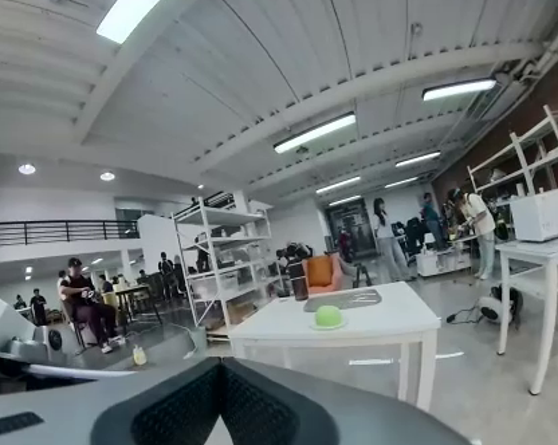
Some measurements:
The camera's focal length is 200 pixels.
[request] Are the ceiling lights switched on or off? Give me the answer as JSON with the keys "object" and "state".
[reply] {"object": "ceiling lights", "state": "on"}
[request] the spot at pixel <118, 235> vs the spot at <330, 315>, which is further away
[reply] The spot at pixel <118, 235>
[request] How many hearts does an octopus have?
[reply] An octopus has three hearts.
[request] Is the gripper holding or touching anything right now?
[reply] No, the gripper doesn't appear to be holding or touching anything.
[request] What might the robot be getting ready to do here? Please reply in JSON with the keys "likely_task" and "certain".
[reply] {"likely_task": "handling the items on the white table", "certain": false}
